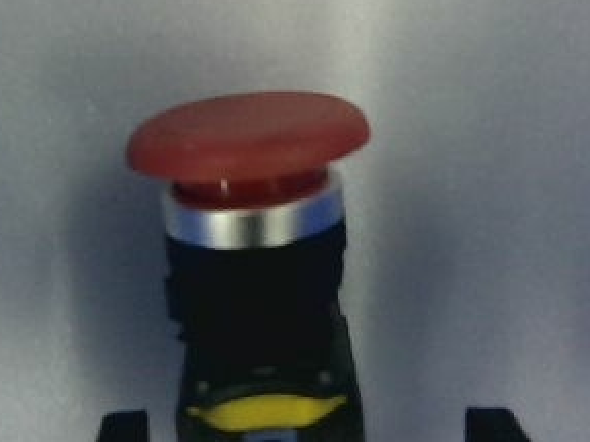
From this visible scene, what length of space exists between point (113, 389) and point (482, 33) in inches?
3.91

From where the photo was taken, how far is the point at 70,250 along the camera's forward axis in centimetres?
18.3

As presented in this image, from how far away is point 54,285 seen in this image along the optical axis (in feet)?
0.606

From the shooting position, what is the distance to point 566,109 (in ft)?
0.586

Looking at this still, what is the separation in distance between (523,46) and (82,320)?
9.9 centimetres

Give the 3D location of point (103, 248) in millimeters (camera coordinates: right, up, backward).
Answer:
(-37, -5, -183)

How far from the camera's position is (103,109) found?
0.572 feet

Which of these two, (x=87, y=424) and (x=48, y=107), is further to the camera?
(x=87, y=424)

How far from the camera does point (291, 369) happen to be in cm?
15.4

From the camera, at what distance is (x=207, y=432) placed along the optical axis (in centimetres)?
15.4

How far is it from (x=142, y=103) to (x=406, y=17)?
0.051 meters

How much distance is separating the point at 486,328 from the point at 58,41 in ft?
0.326

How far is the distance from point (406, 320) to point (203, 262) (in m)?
0.056

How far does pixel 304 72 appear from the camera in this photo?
175 mm

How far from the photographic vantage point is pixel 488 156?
181 millimetres

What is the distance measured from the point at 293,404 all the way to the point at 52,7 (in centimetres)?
8.1

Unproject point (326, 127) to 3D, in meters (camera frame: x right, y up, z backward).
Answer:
(0.005, 0.015, -0.156)

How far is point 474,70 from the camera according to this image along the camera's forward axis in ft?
0.577

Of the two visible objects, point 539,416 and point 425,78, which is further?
point 539,416

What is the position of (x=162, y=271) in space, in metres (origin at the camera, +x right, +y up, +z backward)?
(-0.025, -0.010, -0.185)
